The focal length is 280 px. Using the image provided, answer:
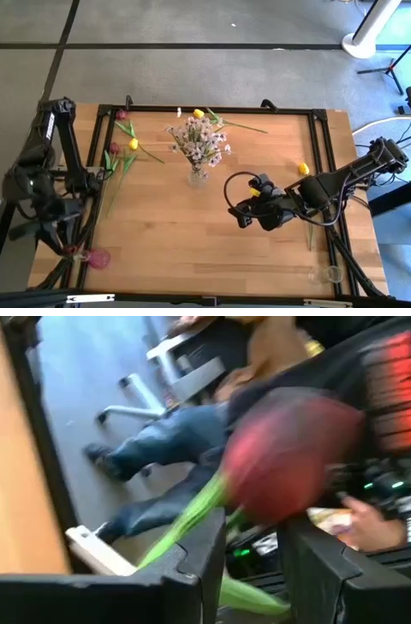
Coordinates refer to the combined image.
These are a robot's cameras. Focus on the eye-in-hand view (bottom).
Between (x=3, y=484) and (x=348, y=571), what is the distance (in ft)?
1.293

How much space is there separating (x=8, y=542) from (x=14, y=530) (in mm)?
15

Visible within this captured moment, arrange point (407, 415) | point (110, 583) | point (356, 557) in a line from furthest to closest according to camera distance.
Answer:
1. point (407, 415)
2. point (356, 557)
3. point (110, 583)

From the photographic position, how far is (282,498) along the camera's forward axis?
0.094 meters

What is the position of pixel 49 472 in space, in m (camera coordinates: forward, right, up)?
(0.389, -0.215, -0.003)

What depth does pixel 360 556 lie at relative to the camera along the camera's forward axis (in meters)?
0.063

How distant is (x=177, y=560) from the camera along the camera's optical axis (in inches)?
2.58

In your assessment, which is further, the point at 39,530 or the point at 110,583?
the point at 39,530

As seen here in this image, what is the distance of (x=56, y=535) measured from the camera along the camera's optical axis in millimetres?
369

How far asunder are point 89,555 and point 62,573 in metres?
0.043

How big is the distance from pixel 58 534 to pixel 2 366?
24.9cm

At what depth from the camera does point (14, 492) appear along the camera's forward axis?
349 mm

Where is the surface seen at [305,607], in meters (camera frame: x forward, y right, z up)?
(0.069, 0.026, -0.035)

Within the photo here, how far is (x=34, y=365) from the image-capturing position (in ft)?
1.369

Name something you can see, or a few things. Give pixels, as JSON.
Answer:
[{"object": "dark red tulip", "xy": [292, 457]}]

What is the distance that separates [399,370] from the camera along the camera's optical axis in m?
0.486

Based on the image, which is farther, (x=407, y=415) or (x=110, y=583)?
(x=407, y=415)

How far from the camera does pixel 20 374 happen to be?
406mm
